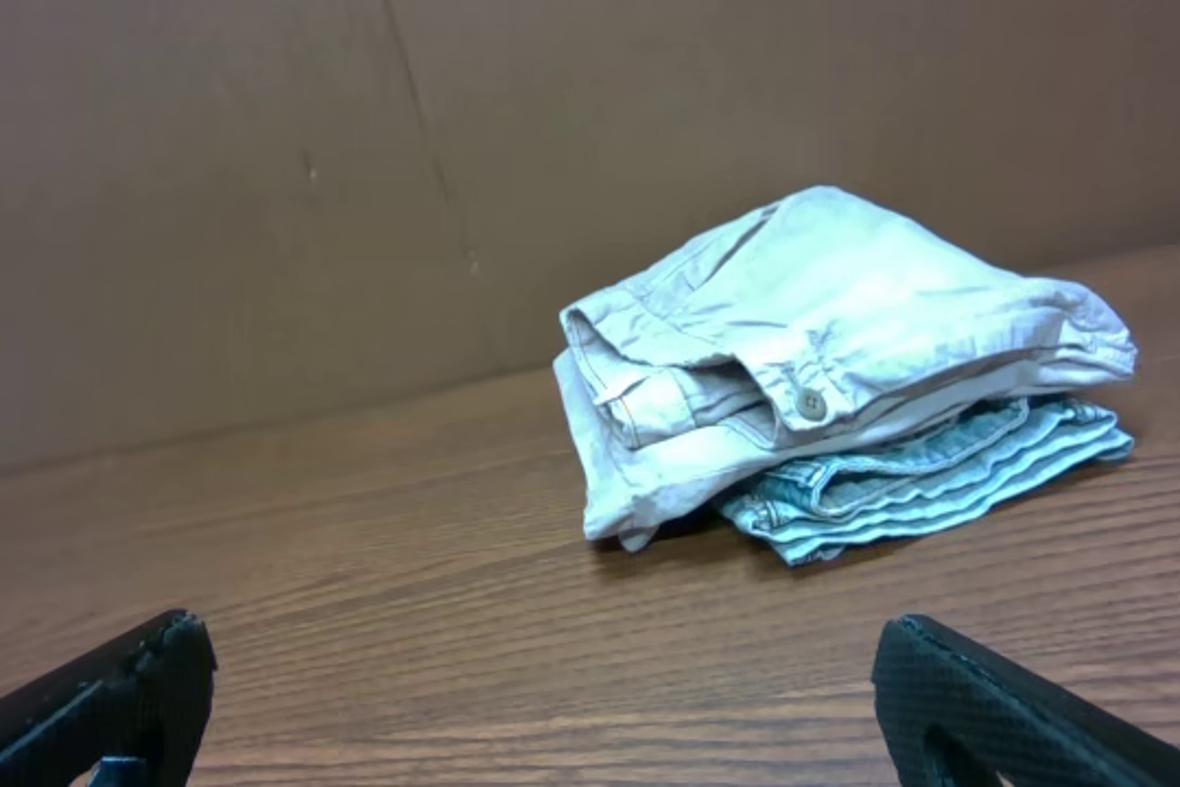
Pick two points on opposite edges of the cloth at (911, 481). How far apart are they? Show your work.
Physical size ≈ 19.5 cm
Opposite edges: (746, 531), (1114, 421)
Size in pixels = √((1114 - 746)² + (531 - 421)²) = 384 px
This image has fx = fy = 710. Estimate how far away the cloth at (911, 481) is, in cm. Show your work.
Depth = focal length · physical size / size in pixels = 710 · 19.5 / 384 = 36.1 cm
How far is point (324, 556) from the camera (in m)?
0.463
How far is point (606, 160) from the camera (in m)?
0.547
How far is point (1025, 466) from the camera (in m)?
0.349
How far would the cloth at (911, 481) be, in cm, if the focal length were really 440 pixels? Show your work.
Depth = focal length · physical size / size in pixels = 440 · 19.5 / 384 = 22.3 cm
